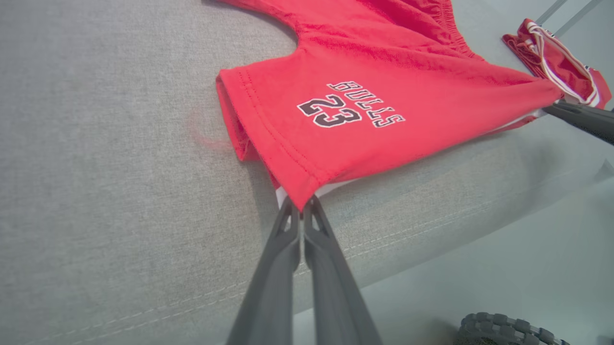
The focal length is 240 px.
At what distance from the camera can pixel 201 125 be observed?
6.25 inches

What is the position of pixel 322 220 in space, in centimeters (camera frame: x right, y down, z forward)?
(0.6, 1.4, 8.8)

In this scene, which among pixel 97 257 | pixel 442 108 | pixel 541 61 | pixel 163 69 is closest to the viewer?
pixel 97 257

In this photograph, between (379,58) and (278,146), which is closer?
(278,146)

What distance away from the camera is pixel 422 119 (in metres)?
0.174

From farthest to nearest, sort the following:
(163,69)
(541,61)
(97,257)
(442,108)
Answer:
(541,61) > (442,108) > (163,69) > (97,257)

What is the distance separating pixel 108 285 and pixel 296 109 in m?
0.145

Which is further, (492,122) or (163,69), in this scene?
(492,122)

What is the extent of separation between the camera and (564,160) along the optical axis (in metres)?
0.312

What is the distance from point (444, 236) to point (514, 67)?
330 mm

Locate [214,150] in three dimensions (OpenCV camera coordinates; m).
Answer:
(-0.062, -0.022, 0.157)

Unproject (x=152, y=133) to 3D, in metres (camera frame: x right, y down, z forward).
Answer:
(-0.098, -0.031, 0.147)

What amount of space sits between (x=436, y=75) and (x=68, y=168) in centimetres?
29.5

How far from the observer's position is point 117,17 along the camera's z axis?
17.2 cm

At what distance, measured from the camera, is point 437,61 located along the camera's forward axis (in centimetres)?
22.7

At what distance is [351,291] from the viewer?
0.062 meters

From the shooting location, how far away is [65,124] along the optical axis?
0.132m

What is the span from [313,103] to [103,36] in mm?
160

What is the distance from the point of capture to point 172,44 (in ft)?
0.579

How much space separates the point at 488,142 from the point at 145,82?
1.123 feet

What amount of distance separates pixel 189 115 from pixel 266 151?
0.243ft

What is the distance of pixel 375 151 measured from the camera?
0.462 ft

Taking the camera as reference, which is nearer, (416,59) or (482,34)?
(416,59)
